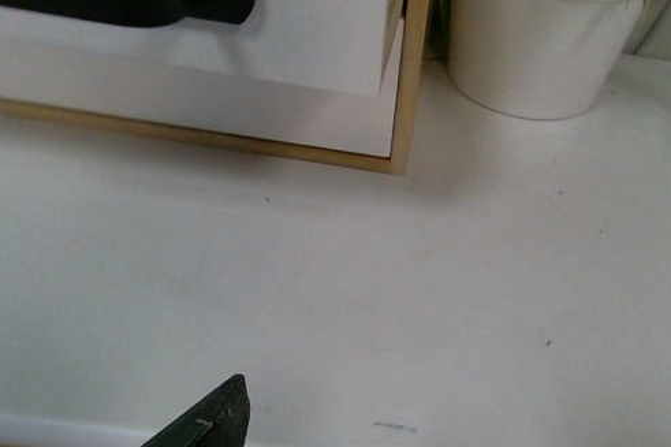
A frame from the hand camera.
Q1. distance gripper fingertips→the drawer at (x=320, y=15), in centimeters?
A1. 17.5

